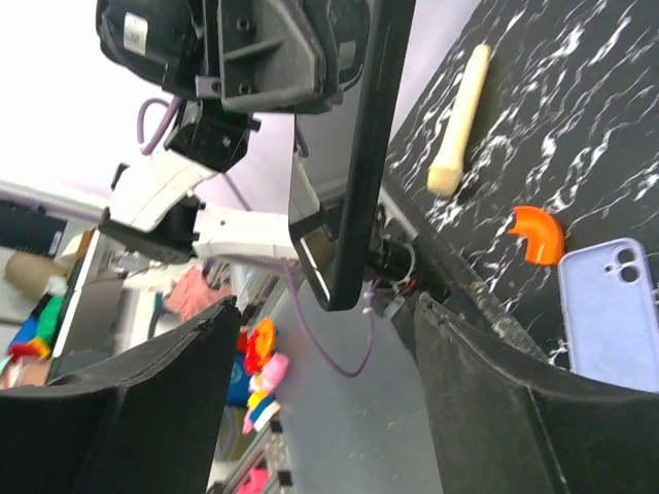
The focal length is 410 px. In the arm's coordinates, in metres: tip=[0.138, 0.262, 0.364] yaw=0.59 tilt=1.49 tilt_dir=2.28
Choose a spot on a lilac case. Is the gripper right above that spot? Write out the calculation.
Lilac case: pixel (610, 311)
Where the gripper would land: (328, 305)
Offset right in the picture ≈ -0.028 m (measured in the arm's xy plane; from this camera angle, the point appears right of the landing spot)
Offset up in the picture ≈ 0.092 m
Picture right, in the arm's axes = (cos(yaw), sin(yaw)) = (cos(0.59), sin(0.59)) = (0.831, 0.556)
Picture up, in the arm's axes = (-sin(yaw), cos(yaw)) = (-0.556, 0.831)
Move = offset right × picture right + offset up × picture up = -0.028 × (0.831, 0.556) + 0.092 × (-0.556, 0.831) = (-0.074, 0.061) m
New position = tip + move = (0.138, 0.262) + (-0.074, 0.061) = (0.064, 0.323) m
Length of the move = √((-0.074)² + 0.061²) = 0.096 m
Lined up (within 0.02 m)? 0.096 ≥ 0.02, so no
